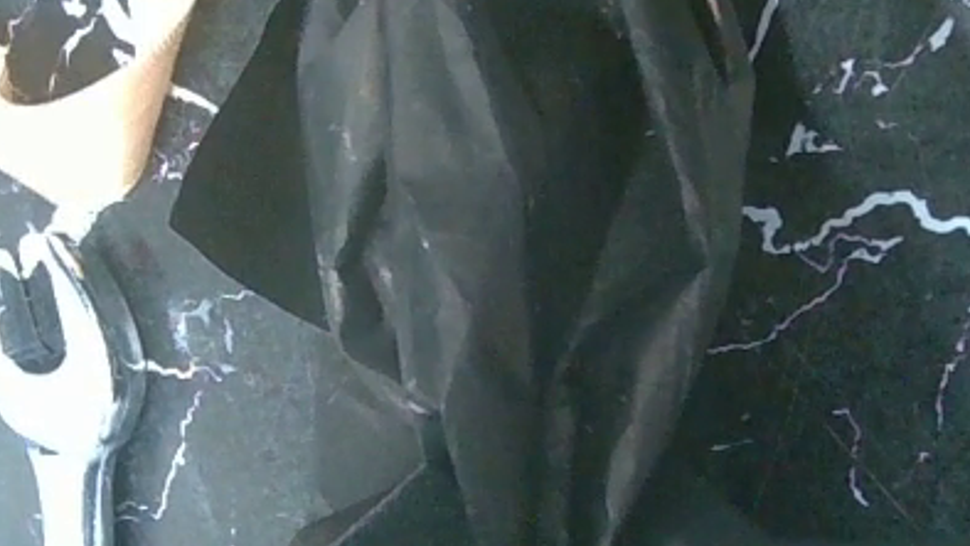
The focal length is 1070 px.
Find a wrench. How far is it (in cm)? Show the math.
Pixel: (50, 318)
Edge pixels: (22, 240), (113, 516)
Span in pixels = sqrt((113 - 22)^2 + (516 - 240)^2) = 291 px
True span ≈ 6.1 cm
Distance = focal length * true span / span in pixels = 1070 * 6.1 / 291 = 22.4 cm
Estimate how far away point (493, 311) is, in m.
0.082
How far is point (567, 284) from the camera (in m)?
0.086
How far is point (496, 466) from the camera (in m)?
0.079
